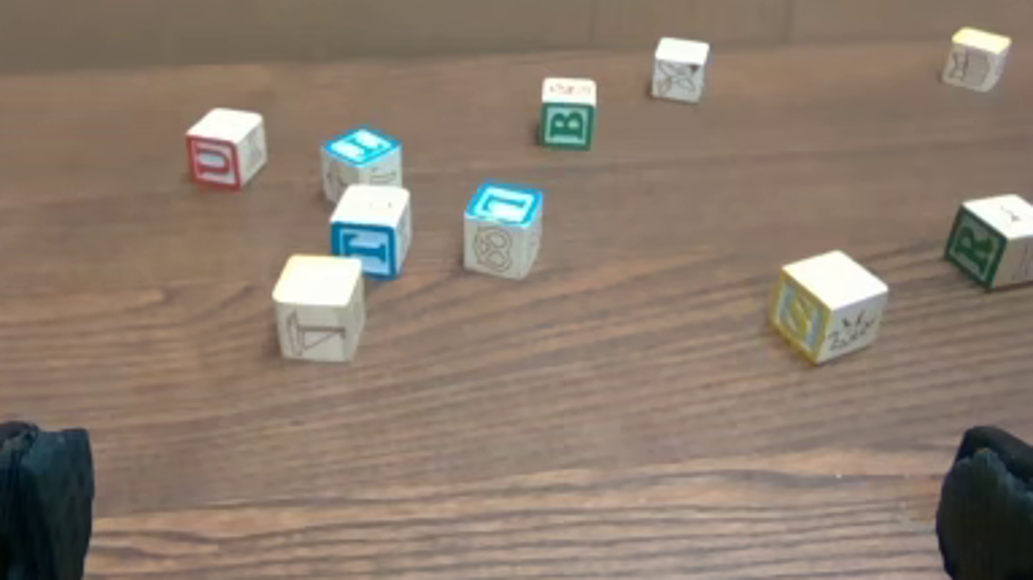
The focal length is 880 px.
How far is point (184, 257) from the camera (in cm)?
40.9
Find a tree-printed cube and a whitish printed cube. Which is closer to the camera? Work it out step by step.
Tree-printed cube: at (1001, 244), depth ≈ 38.4 cm
Whitish printed cube: at (829, 306), depth ≈ 33.9 cm
Depths: 33.9 < 38.4
Answer: whitish printed cube
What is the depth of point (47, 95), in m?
0.56
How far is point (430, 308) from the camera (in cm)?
37.8
